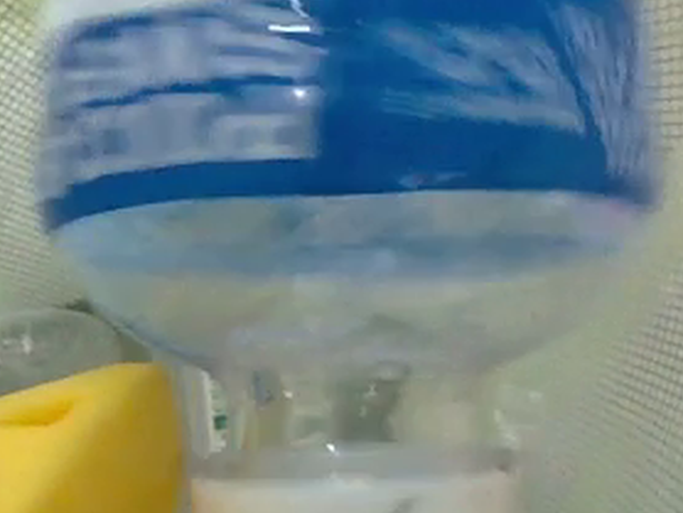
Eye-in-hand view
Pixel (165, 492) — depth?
0.103 m
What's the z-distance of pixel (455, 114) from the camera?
0.089 m
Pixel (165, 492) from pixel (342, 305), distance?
0.027 m
